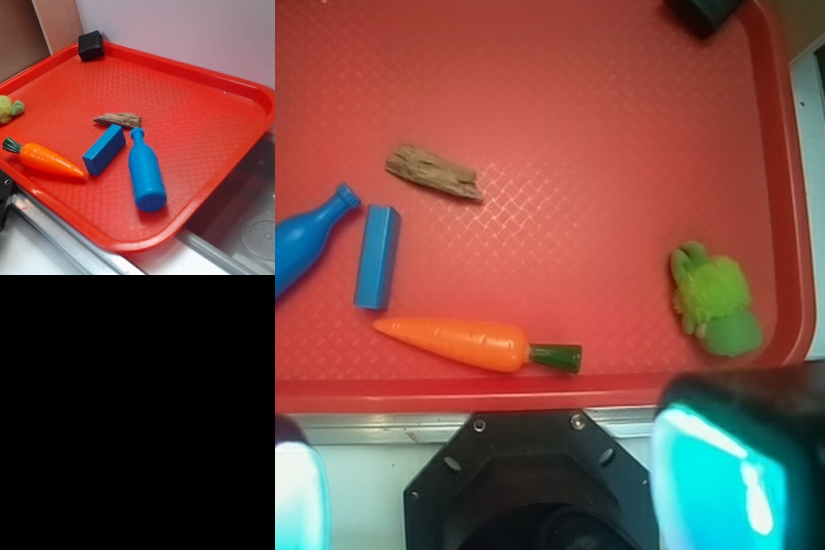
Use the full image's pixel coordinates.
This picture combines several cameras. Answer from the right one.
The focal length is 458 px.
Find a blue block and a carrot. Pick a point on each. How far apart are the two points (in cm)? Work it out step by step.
Blue block: pixel (376, 256), depth ≈ 27.4 cm
Carrot: pixel (471, 343), depth ≈ 27.6 cm
Offset across the image ≈ 7.8 cm
Depth offset = 27.6 - 27.4 = 0.2 cm
Distance = √(offset across the image² + depth offset²) = √(7.8² + 0.2²) = 7.8 cm
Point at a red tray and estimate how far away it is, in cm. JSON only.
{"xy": [626, 68], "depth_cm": 31.7}
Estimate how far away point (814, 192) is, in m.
0.318
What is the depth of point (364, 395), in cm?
28.0
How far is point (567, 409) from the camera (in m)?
0.282
